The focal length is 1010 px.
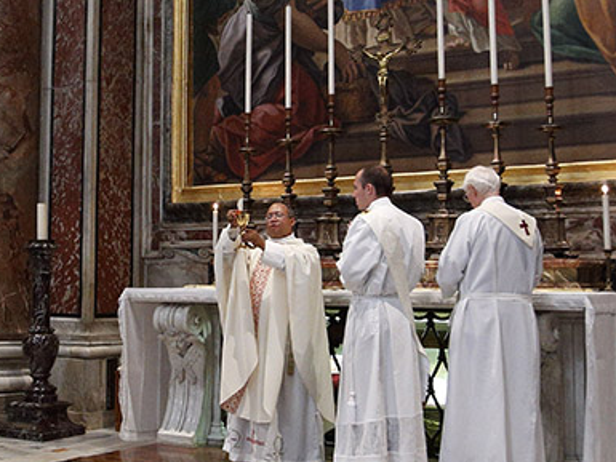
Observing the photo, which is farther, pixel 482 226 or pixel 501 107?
pixel 501 107

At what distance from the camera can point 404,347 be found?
5147mm

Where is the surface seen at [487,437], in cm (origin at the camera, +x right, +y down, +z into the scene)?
(85, 99, 508)

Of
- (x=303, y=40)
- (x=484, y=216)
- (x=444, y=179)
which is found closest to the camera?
(x=484, y=216)

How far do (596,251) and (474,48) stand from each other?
1578mm

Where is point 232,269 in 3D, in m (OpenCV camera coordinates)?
(-0.43, 0.22, 5.77)

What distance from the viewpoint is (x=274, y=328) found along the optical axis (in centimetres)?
550

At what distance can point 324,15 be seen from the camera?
7591mm

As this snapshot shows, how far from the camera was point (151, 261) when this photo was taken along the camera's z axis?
27.6 ft

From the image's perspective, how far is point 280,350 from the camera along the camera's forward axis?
17.9ft

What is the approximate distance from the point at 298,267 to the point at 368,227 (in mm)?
576

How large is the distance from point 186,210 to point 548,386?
3541 mm

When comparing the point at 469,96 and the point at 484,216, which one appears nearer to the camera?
the point at 484,216

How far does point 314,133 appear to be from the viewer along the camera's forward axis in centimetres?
761

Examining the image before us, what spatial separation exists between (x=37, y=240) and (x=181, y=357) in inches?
50.7

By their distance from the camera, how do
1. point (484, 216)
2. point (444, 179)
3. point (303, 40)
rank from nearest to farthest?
point (484, 216) < point (444, 179) < point (303, 40)

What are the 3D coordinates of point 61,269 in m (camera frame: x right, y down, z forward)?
(-2.01, 0.32, 8.08)

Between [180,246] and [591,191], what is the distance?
3278 mm

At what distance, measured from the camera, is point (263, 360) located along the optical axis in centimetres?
549

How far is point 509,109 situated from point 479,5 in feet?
2.51

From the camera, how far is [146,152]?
27.8 ft

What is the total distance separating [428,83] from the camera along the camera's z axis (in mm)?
7168

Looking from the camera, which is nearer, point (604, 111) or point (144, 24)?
point (604, 111)
